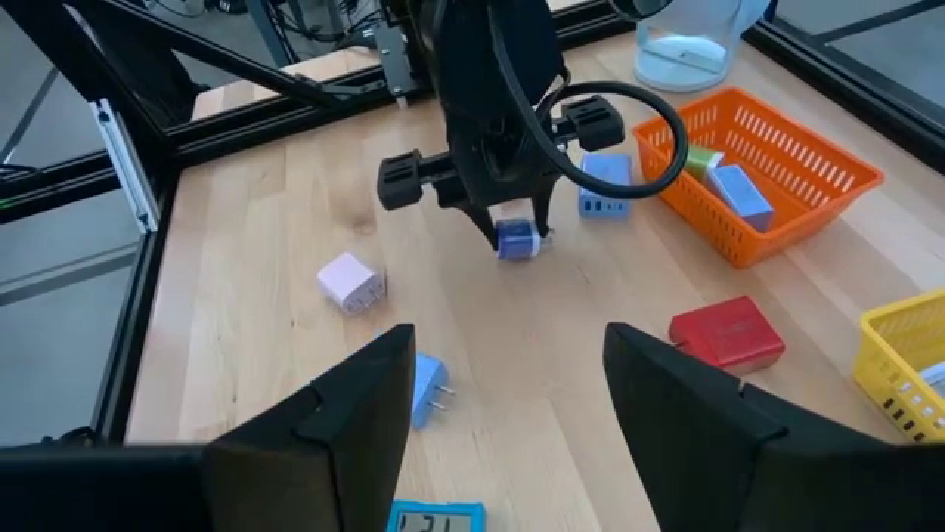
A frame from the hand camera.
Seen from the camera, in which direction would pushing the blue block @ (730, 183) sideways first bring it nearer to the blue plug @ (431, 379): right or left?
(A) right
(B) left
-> B
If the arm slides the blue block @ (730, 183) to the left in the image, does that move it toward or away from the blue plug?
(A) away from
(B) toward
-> B
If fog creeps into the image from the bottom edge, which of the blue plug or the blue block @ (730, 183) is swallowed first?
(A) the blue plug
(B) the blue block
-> A
